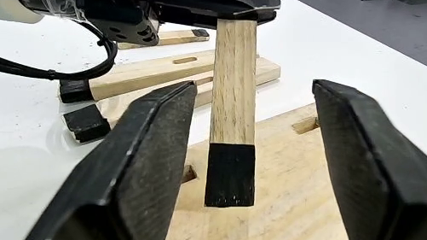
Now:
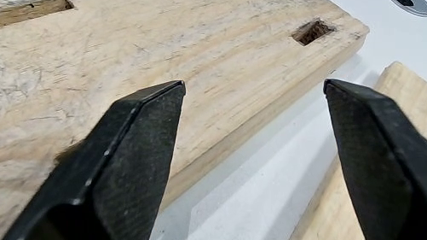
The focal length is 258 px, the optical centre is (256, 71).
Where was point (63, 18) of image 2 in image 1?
[190, 187]
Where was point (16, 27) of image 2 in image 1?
hidden
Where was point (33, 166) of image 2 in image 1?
out of view
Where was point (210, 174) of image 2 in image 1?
out of view
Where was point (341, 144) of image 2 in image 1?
on the gripper
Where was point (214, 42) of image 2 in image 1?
[297, 215]
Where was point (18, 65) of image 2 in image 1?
hidden
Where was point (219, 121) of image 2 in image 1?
out of view
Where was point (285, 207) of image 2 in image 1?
out of view
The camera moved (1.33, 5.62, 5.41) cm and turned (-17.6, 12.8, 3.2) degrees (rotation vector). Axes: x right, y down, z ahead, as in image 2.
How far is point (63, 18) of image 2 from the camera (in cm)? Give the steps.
Same point in image 1: (190, 187)
Lens distortion: small
With the camera's turn undone = (190, 187) rotated by (17.6, -12.8, -3.2) degrees = (137, 111)
Shift in y = 111 - 18 = 93 px
Pixels from centre = 111 - 71 = 40 px
Depth = (focal length * move down - pixels from centre * move ahead) / shift = (258 * 5.62 - 40 * 5.41) / 93 = (1449.96 - 216.4) / 93 = 1233.56 / 93 = 13.3 cm
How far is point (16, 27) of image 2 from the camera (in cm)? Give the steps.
Same point in image 1: hidden, so can't triangulate
Depth ≈ 12.3 cm
